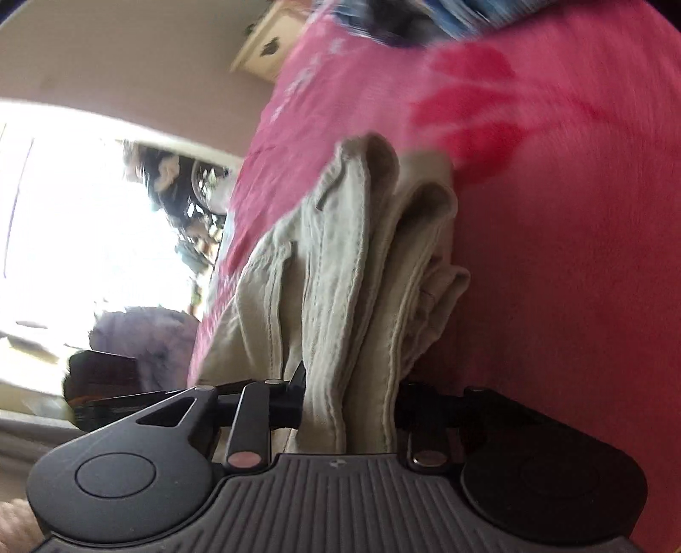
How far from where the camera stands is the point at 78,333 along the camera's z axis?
6.624 ft

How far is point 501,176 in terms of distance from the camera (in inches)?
5.04

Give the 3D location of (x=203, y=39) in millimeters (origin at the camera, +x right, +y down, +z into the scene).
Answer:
(-649, -1197, 1044)

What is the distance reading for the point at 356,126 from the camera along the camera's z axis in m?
0.243

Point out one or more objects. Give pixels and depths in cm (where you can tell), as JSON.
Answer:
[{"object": "bright window", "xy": [76, 221]}, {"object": "cream cabinet", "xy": [267, 46], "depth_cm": 88.4}, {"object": "cream trousers", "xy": [349, 264]}]

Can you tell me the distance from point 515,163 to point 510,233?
0.036 m

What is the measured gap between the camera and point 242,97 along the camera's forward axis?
1233mm

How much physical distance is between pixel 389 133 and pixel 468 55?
8.4 centimetres

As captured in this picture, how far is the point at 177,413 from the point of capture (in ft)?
0.234

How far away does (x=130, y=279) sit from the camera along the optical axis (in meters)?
2.539

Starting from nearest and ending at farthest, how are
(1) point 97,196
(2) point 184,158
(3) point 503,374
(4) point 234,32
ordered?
1. (3) point 503,374
2. (4) point 234,32
3. (2) point 184,158
4. (1) point 97,196

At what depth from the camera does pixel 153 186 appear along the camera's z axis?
1459 millimetres

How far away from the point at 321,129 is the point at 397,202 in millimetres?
246

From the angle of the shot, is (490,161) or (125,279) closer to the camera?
(490,161)

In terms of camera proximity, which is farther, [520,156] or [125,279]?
[125,279]

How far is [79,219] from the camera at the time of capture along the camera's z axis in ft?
6.998

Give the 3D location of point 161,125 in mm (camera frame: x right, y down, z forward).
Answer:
(-787, -731, 1099)

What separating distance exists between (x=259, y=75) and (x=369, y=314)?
56.43 inches
